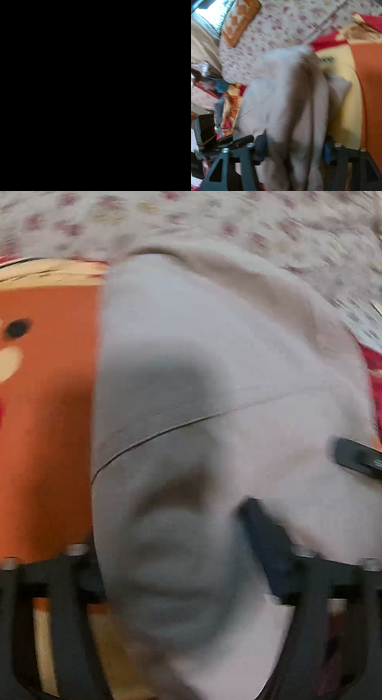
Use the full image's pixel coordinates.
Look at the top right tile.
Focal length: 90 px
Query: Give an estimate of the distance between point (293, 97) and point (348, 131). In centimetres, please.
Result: Around 7.9 cm
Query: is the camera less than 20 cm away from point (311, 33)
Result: No
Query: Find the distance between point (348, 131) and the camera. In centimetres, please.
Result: Around 8.6 cm
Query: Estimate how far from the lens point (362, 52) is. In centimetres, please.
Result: Around 11.7 cm
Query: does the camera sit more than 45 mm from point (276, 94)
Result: Yes
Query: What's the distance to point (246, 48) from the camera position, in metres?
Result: Around 0.490 m
